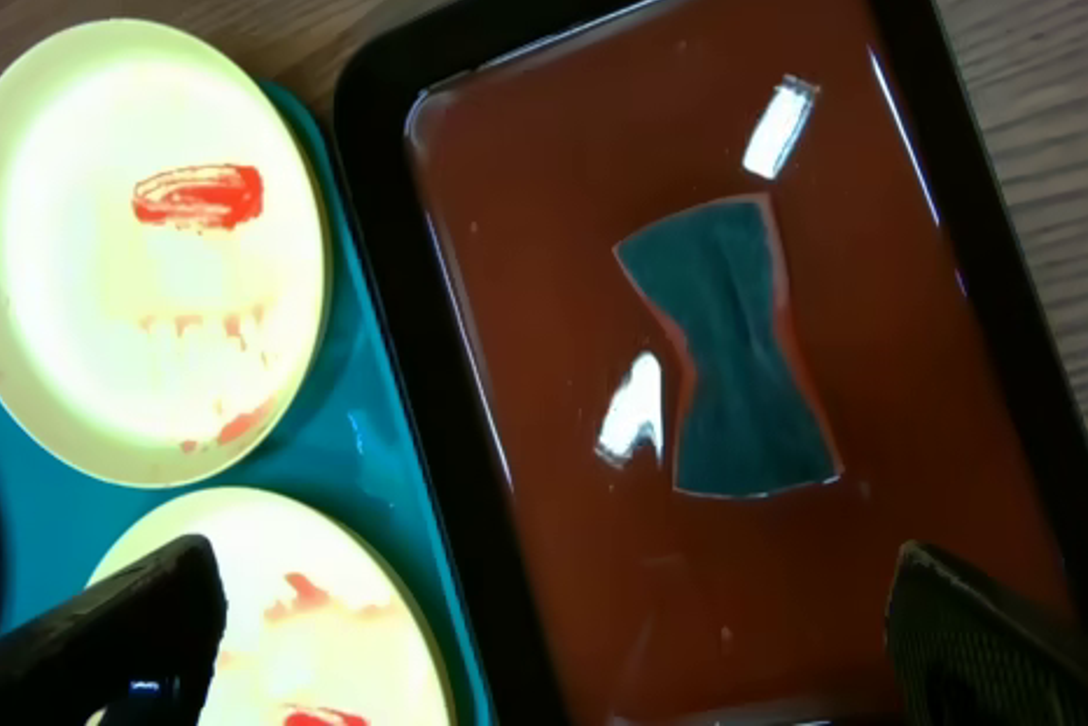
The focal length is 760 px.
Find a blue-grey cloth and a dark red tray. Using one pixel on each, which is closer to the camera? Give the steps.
Blue-grey cloth: pixel (731, 353), depth ≈ 23.3 cm
Dark red tray: pixel (510, 190), depth ≈ 28.0 cm
Comparison: 23.3 < 28.0
Answer: blue-grey cloth
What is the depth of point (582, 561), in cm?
27.1
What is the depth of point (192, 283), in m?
0.313
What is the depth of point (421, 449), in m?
0.260
